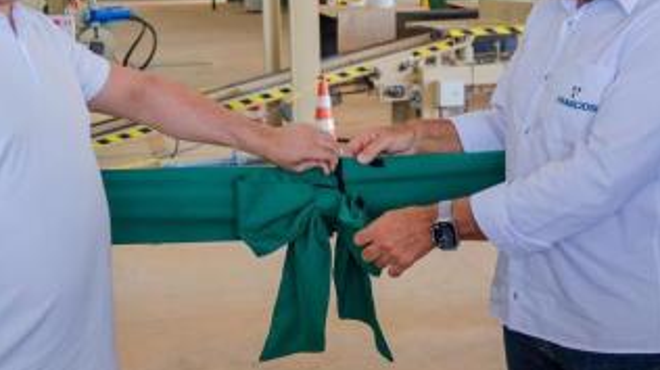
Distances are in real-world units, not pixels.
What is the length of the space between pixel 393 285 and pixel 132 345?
1.25 m

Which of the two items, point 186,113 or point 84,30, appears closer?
point 186,113

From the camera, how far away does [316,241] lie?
2081 millimetres

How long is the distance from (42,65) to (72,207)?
0.23 m

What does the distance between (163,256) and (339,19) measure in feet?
13.8

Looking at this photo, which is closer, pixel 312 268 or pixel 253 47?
pixel 312 268

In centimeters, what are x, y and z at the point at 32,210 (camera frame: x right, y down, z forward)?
(-43, 4, 144)

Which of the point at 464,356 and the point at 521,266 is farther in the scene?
the point at 464,356

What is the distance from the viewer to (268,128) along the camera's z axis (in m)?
2.08

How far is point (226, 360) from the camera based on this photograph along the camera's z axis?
3863mm

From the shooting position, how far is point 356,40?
9019mm

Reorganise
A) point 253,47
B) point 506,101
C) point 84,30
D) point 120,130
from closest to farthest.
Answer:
point 506,101 → point 120,130 → point 84,30 → point 253,47

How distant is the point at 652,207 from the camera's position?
1.72 m

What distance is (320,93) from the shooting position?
18.6ft

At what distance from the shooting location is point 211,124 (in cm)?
202

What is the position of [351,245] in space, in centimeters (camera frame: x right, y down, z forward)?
(4, 12, 209)

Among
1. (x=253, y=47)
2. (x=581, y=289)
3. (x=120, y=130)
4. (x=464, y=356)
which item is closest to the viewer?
(x=581, y=289)

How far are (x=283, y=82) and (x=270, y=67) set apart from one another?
5.26ft

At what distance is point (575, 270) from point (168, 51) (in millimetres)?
14259

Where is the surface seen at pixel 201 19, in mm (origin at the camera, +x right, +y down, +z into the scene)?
(-2969, -3813, 22937)

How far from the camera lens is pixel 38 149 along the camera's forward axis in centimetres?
144

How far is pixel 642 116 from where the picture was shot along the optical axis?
161 centimetres

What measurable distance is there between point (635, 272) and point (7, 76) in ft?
3.54
